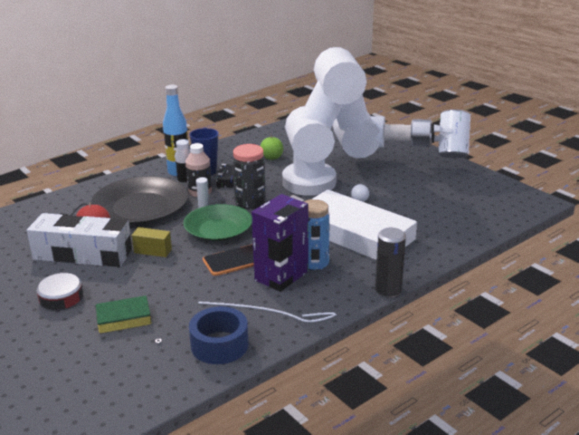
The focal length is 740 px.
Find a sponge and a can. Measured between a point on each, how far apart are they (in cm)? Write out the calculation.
Sponge: pixel (123, 314), depth ≈ 138.3 cm
Can: pixel (60, 292), depth ≈ 142.9 cm
Difference in the image plane ≈ 13.7 cm
Depth difference = 142.9 − 138.3 = 4.6 cm
Distance = √(difference in the image plane² + depth difference²) = √(13.7² + 4.6²) = 14.5 cm
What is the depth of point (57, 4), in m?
3.83
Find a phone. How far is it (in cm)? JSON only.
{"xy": [230, 260], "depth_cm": 156.8}
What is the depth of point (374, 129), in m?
1.87
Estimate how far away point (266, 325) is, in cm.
138.8
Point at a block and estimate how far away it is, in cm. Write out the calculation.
Pixel: (152, 242)
Opposite edges: (132, 240), (171, 244)
Size in pixels = √((171 − 132)² + (244 − 240)²) = 39 px
Real size ≈ 8.3 cm
Depth = focal length × real size / size in pixels = 740 × 8.3 / 39 = 157.5 cm
